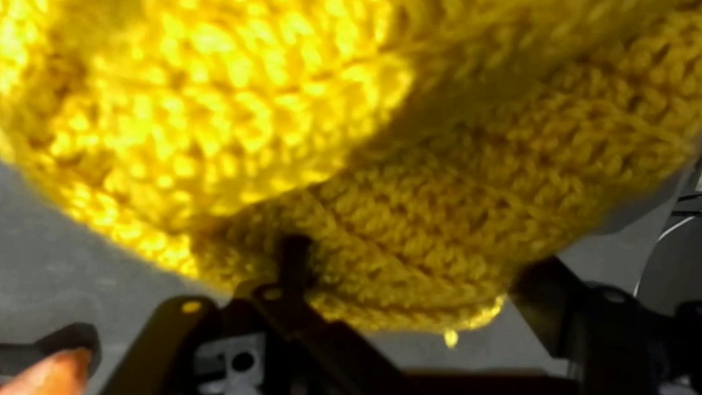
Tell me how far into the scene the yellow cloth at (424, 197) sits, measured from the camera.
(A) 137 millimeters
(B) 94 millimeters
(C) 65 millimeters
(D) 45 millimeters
(A) 137 millimeters
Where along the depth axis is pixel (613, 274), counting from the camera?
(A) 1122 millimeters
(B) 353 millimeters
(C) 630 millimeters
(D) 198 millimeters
(D) 198 millimeters
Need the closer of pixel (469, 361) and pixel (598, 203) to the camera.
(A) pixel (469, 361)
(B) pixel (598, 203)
(B) pixel (598, 203)
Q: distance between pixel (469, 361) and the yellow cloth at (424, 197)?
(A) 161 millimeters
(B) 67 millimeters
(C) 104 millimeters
(C) 104 millimeters
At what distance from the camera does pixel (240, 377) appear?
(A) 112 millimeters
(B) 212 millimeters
(A) 112 millimeters
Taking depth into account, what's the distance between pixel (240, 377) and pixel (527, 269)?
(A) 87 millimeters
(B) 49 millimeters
(A) 87 millimeters
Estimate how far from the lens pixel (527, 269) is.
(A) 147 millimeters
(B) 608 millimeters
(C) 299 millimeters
(A) 147 millimeters
